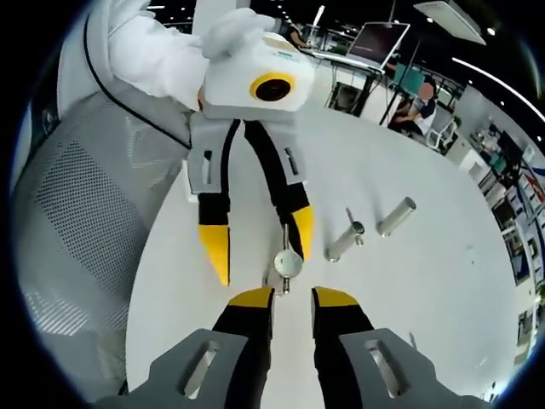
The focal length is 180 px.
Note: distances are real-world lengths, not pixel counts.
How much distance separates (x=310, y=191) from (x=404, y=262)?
168 mm

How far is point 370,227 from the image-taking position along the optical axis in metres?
0.228

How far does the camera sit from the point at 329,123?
39.9 centimetres

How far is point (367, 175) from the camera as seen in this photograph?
0.978ft

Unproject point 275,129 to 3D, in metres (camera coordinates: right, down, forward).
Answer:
(-0.007, -0.068, 0.145)

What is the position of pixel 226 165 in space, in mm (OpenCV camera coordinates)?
(-42, -32, 128)

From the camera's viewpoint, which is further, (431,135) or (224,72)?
(431,135)

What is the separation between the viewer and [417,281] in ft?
0.606

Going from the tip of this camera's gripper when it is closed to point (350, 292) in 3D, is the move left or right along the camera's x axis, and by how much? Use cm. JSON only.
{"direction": "right", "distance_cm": 6.8}

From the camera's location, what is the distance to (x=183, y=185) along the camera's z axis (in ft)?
0.718

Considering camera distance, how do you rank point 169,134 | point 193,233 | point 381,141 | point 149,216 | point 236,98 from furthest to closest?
1. point 381,141
2. point 169,134
3. point 149,216
4. point 193,233
5. point 236,98

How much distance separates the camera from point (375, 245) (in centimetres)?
21.1

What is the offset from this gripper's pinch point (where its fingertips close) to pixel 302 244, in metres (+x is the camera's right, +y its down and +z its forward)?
(0.012, -0.032, 0.025)

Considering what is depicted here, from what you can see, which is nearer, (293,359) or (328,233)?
(293,359)

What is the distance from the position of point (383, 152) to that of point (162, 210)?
44.9 centimetres

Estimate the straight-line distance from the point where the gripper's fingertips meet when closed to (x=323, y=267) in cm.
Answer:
7.0

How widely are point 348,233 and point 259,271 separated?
92 mm

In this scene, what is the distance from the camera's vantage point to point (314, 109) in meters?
0.444

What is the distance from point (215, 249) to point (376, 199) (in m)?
0.248

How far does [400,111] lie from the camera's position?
1634mm

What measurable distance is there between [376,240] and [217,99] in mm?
234

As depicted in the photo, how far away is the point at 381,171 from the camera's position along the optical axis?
317 millimetres

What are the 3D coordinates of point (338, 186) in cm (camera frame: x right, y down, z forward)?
(8.4, -3.4, 26.5)

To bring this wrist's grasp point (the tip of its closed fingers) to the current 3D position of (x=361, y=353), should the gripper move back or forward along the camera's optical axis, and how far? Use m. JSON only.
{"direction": "back", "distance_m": 0.085}

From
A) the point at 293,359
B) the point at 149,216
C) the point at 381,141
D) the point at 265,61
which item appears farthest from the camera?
the point at 381,141

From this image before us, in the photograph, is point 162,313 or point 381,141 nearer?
point 162,313

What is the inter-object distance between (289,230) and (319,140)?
0.827ft
